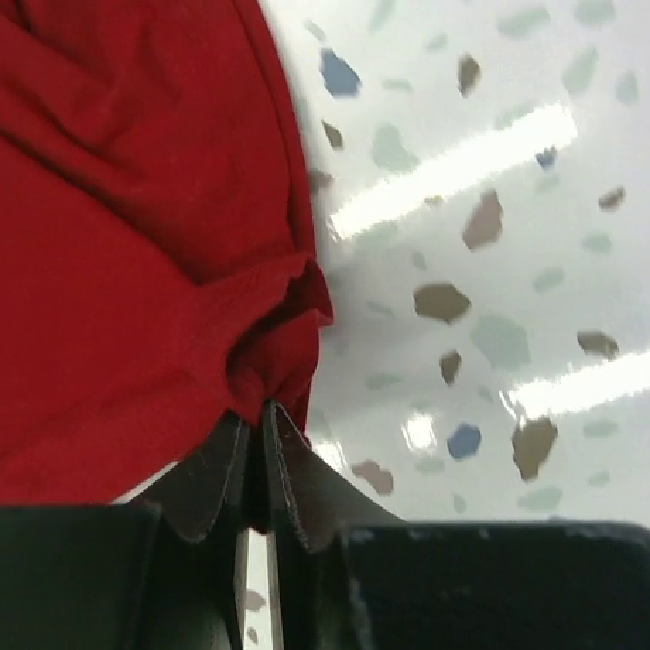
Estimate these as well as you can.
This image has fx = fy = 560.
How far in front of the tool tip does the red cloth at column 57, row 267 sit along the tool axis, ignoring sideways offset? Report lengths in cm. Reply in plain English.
Along the tool axis, the red cloth sits beyond the tool tip by 11.4 cm.
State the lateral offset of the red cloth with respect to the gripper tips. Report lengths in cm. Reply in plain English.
Taken left-right from the claw, the red cloth is located 9.5 cm left.
